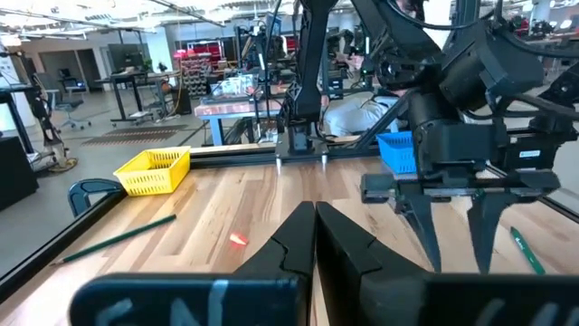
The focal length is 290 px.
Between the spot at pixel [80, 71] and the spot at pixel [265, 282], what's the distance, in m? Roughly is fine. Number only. 5.53
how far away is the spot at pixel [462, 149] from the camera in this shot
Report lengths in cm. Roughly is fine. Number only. 28
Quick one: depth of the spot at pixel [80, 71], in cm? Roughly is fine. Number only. 435
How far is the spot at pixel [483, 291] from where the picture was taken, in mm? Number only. 35
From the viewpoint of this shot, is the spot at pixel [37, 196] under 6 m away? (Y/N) Y
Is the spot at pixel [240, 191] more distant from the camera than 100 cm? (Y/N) N
